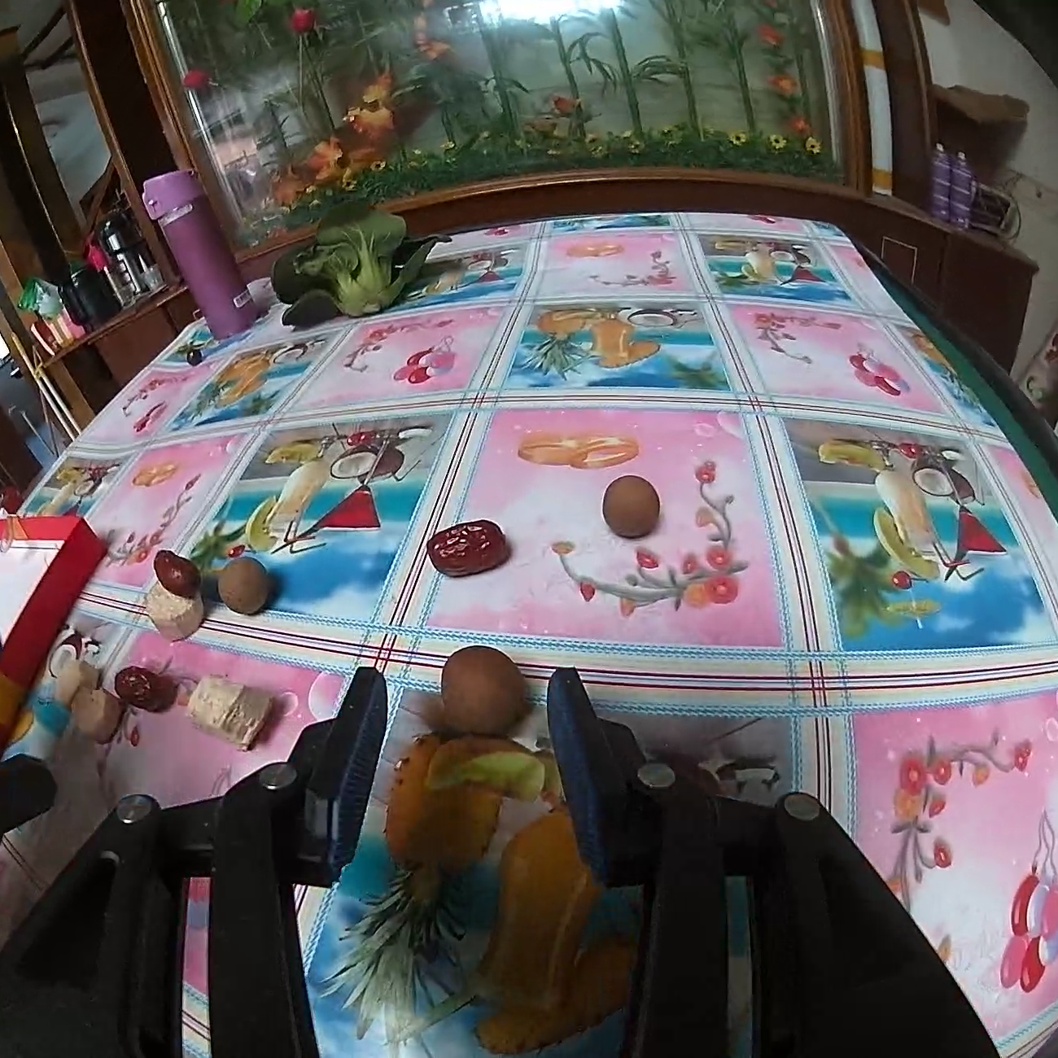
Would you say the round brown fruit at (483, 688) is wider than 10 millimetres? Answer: Yes.
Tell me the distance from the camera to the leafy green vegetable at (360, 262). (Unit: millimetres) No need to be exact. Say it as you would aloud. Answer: Three hundred sixty-nine millimetres.
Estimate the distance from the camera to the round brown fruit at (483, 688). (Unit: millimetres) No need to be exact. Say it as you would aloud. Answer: One hundred twenty-nine millimetres.
